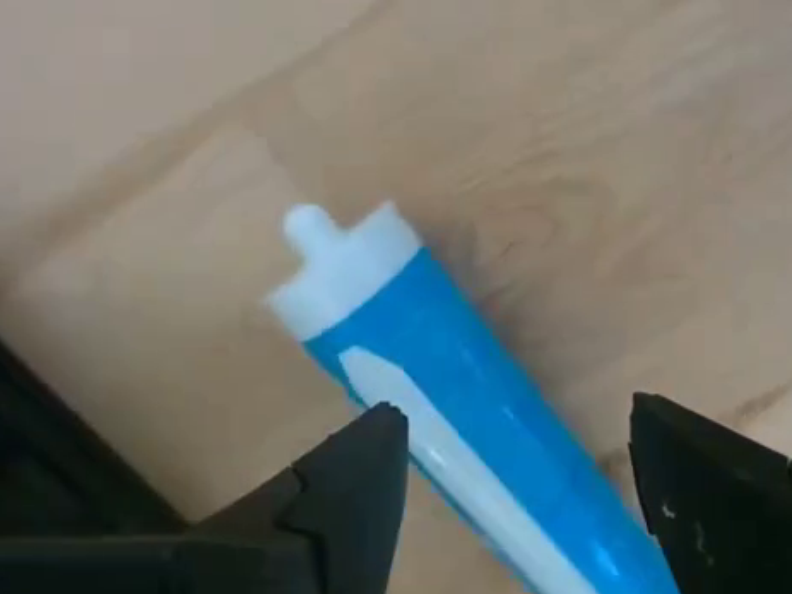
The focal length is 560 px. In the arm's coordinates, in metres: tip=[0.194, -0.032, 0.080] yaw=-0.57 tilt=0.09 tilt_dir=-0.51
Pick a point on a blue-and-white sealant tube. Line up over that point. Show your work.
Blue-and-white sealant tube: pixel (377, 314)
Going straight down, the gripper lands at: (466, 274)
Error right in the image ≈ -0.029 m
Error up in the image ≈ 0.001 m
Image right, in the arm's axes = (cos(yaw), sin(yaw)) = (cos(-0.57), sin(-0.57)) = (0.842, -0.540)
Image up, in the arm's axes = (-sin(yaw), cos(yaw)) = (0.540, 0.842)
Move = error right × image right + error up × image up = -0.029 × (0.842, -0.540) + 0.001 × (0.540, 0.842) = (-0.024, 0.017) m
Target = tip + move = (0.194, -0.032) + (-0.024, 0.017) = (0.170, -0.015) m
Length of the move = √((-0.024)² + 0.017²) = 0.029 m
Lined up before moving (within 0.02 m)? 0.029 ≥ 0.02, so no
